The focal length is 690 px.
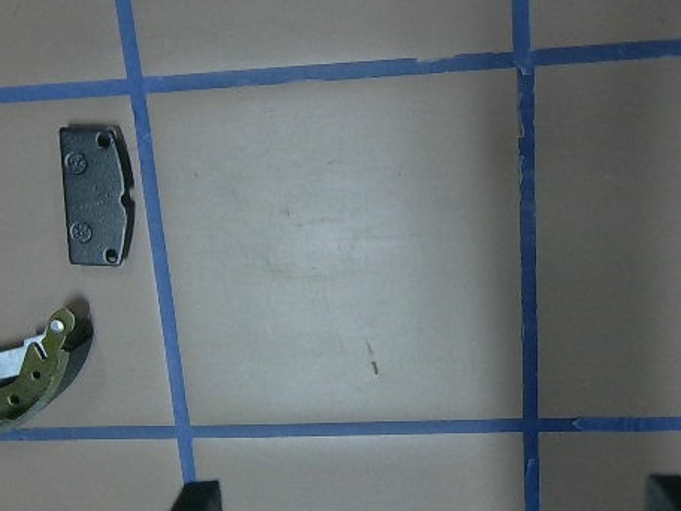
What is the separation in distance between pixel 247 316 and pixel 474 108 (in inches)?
7.88

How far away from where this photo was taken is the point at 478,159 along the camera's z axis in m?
0.421

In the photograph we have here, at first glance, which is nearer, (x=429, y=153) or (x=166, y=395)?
(x=429, y=153)

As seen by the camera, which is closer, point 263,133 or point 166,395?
point 263,133

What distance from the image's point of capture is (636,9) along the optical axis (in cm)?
38.8

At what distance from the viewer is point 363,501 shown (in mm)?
492

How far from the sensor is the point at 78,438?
0.509 meters

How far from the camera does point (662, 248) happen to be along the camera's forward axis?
0.420 m

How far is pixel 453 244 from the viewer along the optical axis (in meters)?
0.437

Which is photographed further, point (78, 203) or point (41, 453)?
point (41, 453)

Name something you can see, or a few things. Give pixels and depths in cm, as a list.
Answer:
- shoe (11,401): 48.8 cm

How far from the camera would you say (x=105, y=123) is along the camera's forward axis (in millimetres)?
447

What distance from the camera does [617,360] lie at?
17.39 inches

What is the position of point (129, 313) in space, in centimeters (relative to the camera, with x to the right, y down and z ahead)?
(-14.3, 3.9, 47.8)

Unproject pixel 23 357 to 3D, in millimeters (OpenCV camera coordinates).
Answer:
(-214, 69, 482)

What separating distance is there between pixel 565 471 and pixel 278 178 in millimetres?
275

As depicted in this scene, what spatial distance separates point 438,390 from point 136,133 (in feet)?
0.846

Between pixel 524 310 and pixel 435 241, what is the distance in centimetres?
7.3
